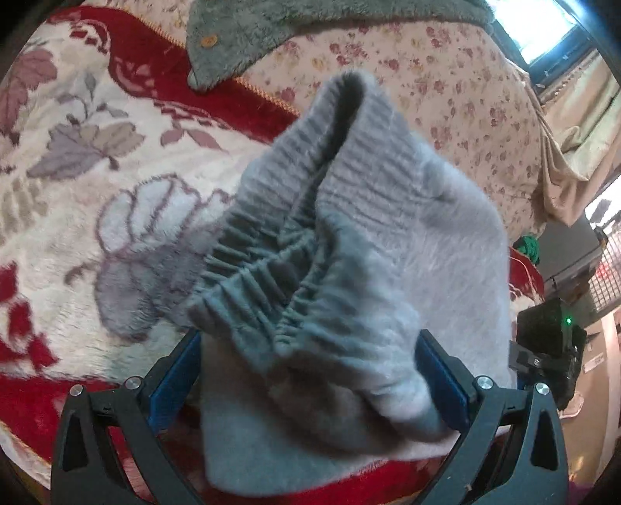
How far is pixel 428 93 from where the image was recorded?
345 mm

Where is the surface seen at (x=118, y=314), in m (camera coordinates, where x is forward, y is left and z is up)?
(0.097, 0.105, -0.029)

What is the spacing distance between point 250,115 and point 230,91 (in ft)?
0.18

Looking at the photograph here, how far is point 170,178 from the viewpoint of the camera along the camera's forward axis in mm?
163

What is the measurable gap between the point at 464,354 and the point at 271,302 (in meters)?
0.11

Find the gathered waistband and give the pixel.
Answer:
[279,241]

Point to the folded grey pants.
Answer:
[380,271]

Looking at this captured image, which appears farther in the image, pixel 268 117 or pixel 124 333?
pixel 268 117

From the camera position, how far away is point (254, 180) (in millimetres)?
86

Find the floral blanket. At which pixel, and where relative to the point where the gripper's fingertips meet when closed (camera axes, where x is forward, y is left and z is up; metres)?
[116, 174], offset (0.005, 0.155, 0.104)

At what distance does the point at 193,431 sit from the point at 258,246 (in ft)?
0.34

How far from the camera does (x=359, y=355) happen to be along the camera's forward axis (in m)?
0.07

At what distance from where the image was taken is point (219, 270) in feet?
0.29

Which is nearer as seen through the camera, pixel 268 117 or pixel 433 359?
pixel 433 359

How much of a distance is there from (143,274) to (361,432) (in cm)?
13.9

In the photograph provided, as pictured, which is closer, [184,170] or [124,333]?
[124,333]

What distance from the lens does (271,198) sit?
0.09 meters

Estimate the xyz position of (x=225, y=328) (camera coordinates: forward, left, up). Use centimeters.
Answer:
(8.3, 3.1, -2.5)

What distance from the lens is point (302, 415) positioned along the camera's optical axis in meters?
0.08

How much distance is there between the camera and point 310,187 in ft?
0.28
